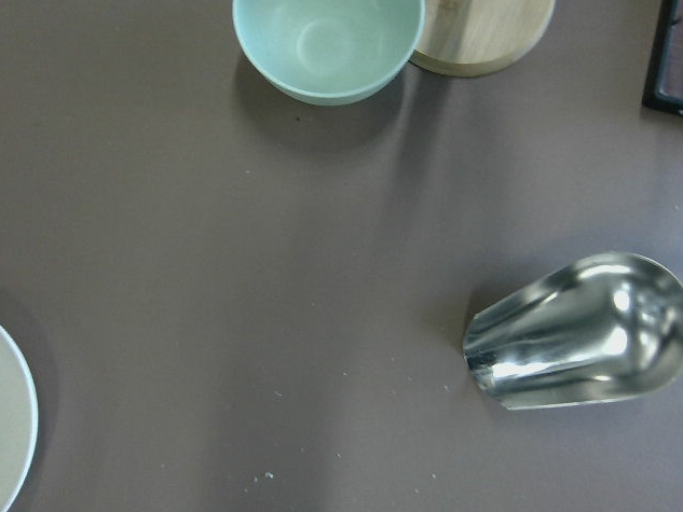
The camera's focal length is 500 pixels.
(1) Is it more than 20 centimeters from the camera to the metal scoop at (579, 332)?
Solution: Yes
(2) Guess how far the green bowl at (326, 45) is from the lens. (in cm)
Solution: 39.5 centimeters from the camera.
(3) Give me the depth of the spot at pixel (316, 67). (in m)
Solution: About 0.393 meters.
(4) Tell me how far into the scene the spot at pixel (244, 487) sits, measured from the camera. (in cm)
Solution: Depth: 36.2 centimeters.
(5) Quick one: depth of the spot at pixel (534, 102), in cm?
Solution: Roughly 39.2 centimeters.
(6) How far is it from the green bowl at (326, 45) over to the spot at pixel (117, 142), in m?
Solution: Around 0.183 meters, point to point.
